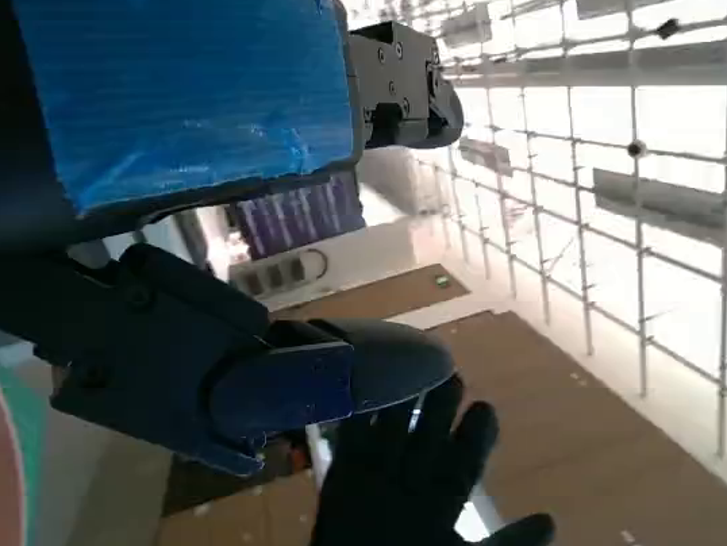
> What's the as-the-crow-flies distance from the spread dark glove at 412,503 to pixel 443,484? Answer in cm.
2.0 cm
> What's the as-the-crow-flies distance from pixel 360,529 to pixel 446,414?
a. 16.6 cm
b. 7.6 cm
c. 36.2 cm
b
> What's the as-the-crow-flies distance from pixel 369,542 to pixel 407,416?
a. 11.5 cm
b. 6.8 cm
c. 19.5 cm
b
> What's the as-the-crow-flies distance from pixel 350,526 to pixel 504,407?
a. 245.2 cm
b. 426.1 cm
a
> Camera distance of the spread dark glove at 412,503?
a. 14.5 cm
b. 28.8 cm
b
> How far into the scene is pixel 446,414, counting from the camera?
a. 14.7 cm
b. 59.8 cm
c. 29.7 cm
c
